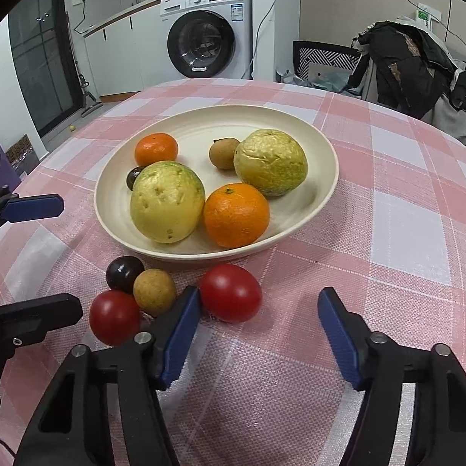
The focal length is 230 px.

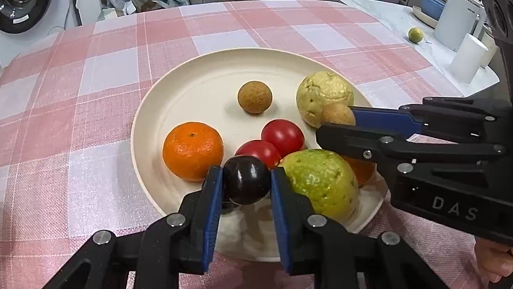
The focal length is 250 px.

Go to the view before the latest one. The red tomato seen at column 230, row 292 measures 3 cm across.
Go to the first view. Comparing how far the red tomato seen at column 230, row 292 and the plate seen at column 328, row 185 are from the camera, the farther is the plate.
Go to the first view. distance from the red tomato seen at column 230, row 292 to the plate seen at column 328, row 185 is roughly 10 cm
